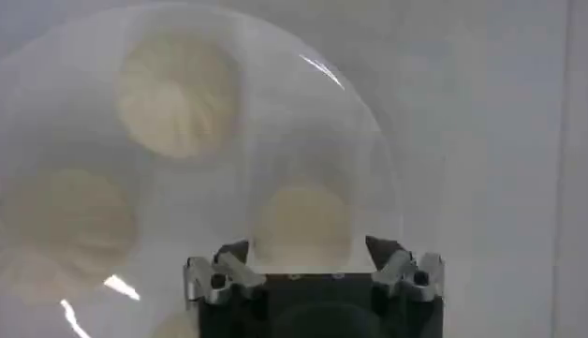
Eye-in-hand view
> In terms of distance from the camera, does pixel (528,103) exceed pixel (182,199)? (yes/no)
Yes
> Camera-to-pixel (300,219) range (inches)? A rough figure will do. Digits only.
9
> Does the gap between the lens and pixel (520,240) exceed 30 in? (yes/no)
No
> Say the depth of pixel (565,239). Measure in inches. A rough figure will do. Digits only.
12
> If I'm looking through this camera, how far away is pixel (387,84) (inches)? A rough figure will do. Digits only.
11
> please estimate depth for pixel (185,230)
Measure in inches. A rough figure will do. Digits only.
9
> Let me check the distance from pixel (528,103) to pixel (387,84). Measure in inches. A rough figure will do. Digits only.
6
